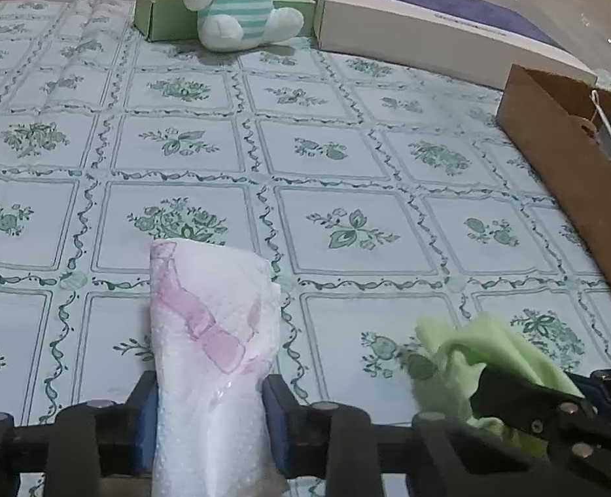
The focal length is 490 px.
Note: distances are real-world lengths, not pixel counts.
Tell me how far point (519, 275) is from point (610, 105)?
0.333 m

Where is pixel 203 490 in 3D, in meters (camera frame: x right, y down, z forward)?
(-0.025, 0.065, 0.118)

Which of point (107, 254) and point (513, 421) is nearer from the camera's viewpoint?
point (513, 421)

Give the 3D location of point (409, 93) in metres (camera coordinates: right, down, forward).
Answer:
(0.106, -0.150, 0.459)

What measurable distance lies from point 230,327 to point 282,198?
0.143 meters

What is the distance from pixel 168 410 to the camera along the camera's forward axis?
130 mm

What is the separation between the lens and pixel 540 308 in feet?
0.877

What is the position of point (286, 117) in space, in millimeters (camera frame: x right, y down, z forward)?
(-13, -102, 371)

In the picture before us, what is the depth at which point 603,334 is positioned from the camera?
0.868 ft

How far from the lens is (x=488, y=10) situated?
2.057ft

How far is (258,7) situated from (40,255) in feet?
1.120

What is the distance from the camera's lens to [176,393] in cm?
13.5

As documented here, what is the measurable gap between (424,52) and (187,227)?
38.6cm

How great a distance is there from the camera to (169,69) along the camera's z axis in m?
0.403

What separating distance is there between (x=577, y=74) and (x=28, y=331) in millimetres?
626

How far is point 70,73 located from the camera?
1.221 ft

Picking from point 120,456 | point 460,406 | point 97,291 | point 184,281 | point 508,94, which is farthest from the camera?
point 508,94

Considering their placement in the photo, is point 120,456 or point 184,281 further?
point 184,281

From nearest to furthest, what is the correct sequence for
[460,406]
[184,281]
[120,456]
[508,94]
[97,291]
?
[120,456] < [184,281] < [460,406] < [97,291] < [508,94]

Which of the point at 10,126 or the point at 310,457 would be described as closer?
the point at 310,457

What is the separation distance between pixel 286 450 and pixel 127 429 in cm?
3.7

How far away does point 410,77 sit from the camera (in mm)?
495

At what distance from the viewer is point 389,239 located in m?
0.284
